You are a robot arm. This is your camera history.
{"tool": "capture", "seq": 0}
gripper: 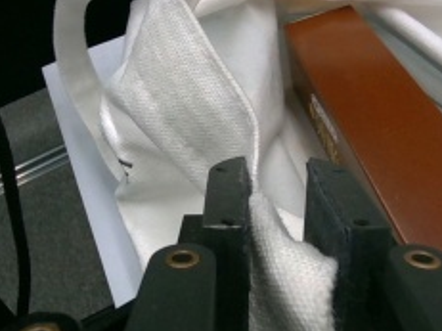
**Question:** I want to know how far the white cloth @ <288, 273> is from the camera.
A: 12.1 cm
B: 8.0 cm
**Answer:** B

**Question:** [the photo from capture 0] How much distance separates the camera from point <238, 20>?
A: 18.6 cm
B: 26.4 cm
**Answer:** B

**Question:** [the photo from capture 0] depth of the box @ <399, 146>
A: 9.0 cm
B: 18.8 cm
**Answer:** B

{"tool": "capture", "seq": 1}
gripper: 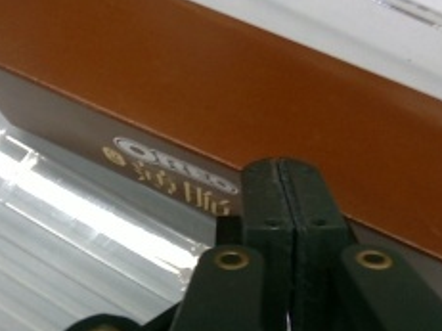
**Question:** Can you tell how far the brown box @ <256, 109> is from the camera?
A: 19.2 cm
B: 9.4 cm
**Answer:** B

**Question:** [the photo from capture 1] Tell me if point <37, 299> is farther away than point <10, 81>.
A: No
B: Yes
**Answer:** B

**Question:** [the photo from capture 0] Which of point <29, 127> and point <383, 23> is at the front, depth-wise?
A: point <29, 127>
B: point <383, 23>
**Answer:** B

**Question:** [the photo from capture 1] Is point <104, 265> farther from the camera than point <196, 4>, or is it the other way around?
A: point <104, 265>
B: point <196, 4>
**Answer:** A

